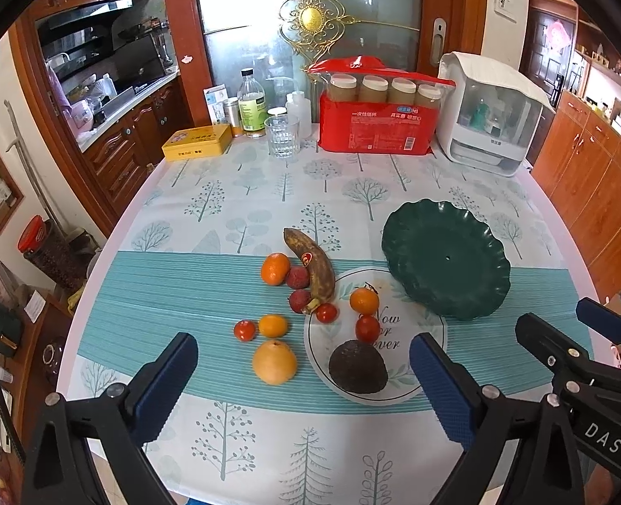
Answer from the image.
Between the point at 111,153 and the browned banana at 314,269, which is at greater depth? The point at 111,153
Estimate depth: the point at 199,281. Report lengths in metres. About 0.389 metres
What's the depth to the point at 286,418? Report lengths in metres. About 0.267 metres
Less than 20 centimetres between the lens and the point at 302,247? No
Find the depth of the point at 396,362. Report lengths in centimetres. About 30.7 centimetres
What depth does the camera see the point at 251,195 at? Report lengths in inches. About 20.2 inches
